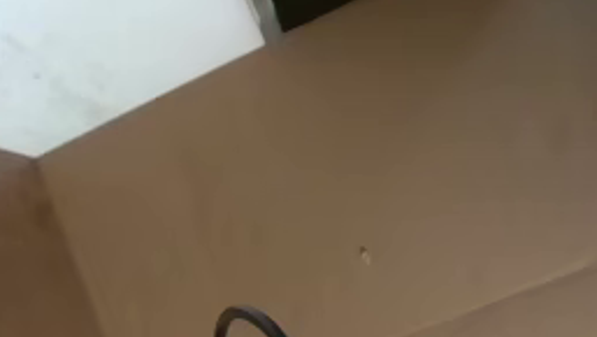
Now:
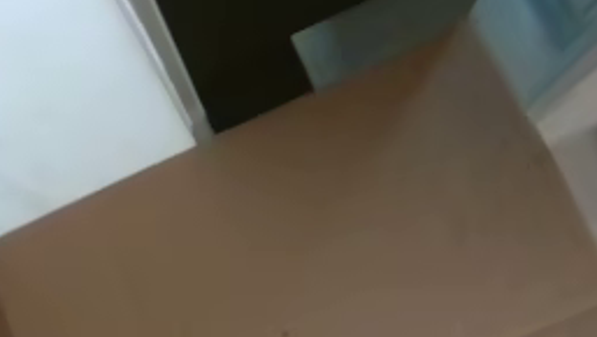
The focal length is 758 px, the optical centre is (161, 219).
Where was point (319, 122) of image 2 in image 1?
[403, 14]
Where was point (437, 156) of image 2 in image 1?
[538, 50]
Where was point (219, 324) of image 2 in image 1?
[291, 240]
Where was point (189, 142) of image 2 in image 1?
[257, 41]
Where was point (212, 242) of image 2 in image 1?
[282, 150]
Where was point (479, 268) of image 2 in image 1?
[583, 175]
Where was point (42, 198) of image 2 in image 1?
[99, 105]
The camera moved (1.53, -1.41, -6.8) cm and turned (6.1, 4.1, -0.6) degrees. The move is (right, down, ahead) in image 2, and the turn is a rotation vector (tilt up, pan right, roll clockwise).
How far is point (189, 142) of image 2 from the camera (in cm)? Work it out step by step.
Same point in image 1: (257, 41)
Lens distortion: small
Without the rotation = (257, 41) rotated by (-6.1, -4.1, 0.6) degrees = (202, 126)
Parallax in y = 126 − 142 = -16 px
Pixels from centre = 126 − 219 = -93 px
Depth = (focal length × move down − pixels from centre × move ahead) / parallax = (758 × (-1.41) − (-93) × (-6.8)) / (-16) = (-1068.78 − 632.4) / (-16) = -1701.18 / (-16) = 106.3 cm
